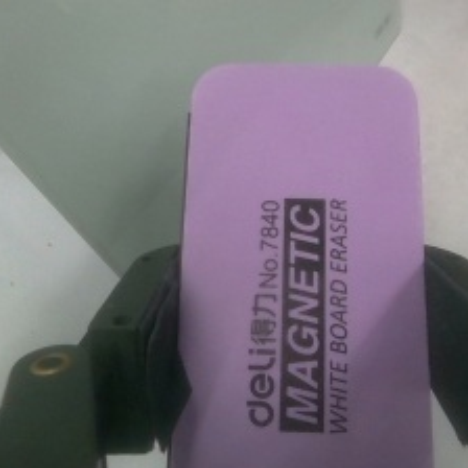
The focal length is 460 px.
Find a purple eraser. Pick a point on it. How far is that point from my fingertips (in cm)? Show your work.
Where the fingertips would meet: pixel (291, 281), depth ≈ 11.4 cm
Purple eraser: pixel (303, 429), depth ≈ 7.7 cm
Forward = object depth - fingertip depth = 7.7 - 11.4 = -3.7 cm
Right of the fingertips ≈ -0.1 cm
Down from the fingertips ≈ 2.3 cm
Total distance = √(forward² + right² + down²) = √((-3.7)² + (-0.1)² + 2.3²) = 4.4 cm
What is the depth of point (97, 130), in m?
0.118
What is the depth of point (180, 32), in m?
0.132
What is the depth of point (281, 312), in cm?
8.1
